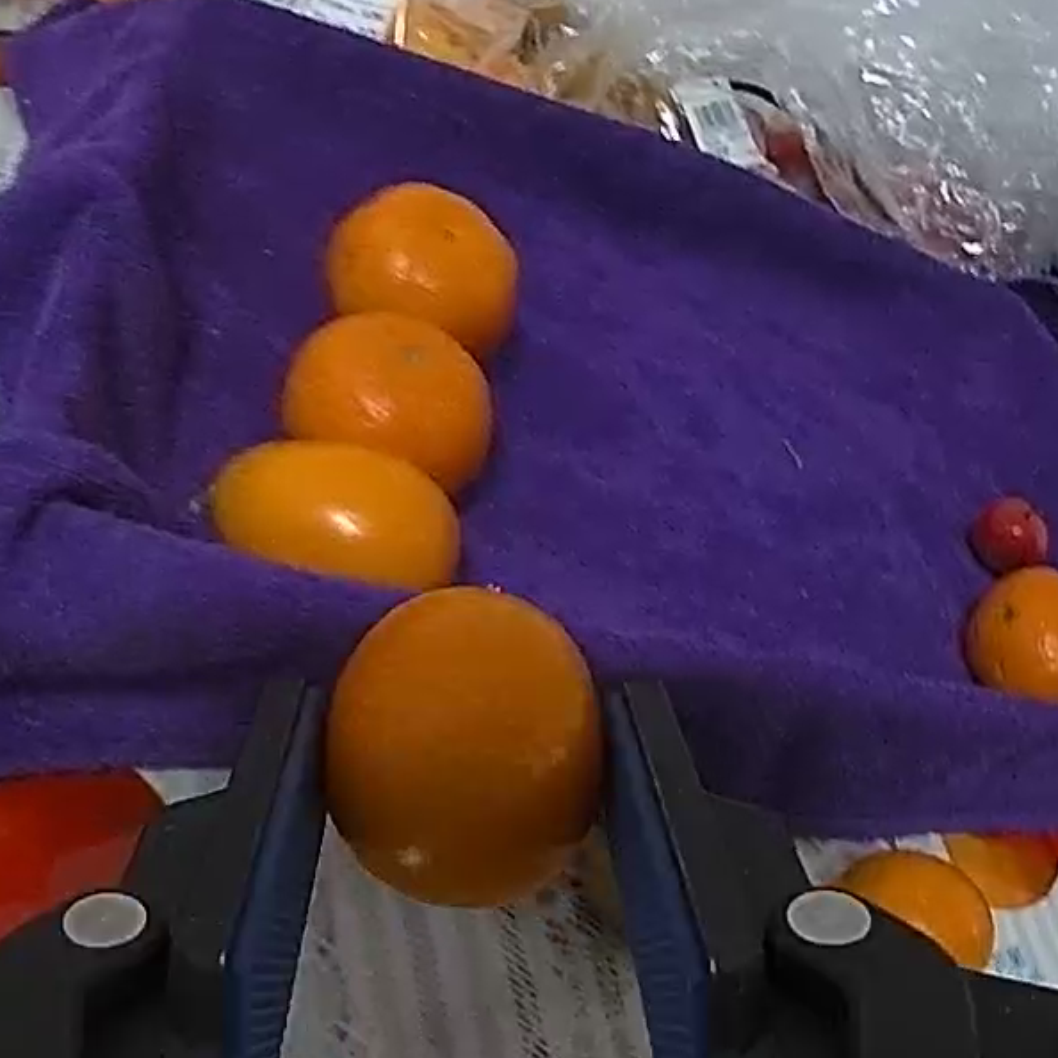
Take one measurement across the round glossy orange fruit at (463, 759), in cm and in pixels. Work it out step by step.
True size ≈ 3.5 cm
Edge pixels: (463, 588), (463, 905)
Size in the image = 905 − 588 = 317 px
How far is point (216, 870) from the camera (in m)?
0.08
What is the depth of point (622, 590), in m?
0.23
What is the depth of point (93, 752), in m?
0.15
